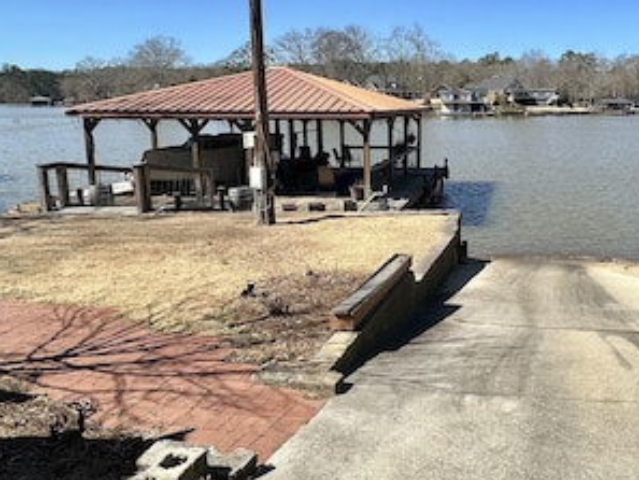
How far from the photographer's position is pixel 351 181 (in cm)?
1922

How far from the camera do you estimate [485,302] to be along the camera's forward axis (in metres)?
7.92

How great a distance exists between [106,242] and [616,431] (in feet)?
29.8

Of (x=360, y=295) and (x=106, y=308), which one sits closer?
(x=360, y=295)

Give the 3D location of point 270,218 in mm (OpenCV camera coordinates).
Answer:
(-839, -465, 12590)

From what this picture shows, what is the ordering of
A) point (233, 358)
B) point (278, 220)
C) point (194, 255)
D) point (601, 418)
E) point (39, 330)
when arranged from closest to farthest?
point (601, 418) → point (233, 358) → point (39, 330) → point (194, 255) → point (278, 220)

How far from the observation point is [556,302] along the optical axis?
7683 mm

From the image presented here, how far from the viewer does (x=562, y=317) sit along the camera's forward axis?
6.80m

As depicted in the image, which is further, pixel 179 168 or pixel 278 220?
pixel 179 168

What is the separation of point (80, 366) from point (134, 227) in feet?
24.8

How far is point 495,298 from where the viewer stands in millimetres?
8166

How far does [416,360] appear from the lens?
5.39m

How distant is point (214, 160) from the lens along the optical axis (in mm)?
18608

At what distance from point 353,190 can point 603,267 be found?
316 inches

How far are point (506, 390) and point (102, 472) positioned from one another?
8.43ft

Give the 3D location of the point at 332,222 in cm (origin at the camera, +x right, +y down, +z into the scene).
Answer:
(36, -38, 1283)

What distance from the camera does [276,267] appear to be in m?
8.73

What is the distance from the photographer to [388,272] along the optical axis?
6715 mm

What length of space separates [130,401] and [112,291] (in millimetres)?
3262

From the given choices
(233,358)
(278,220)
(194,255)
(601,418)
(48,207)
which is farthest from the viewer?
(48,207)

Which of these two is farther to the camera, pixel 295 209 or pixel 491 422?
pixel 295 209

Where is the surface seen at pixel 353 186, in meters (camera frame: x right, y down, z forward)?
(1.10, -1.58, 17.86)

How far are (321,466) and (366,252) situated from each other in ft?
19.9
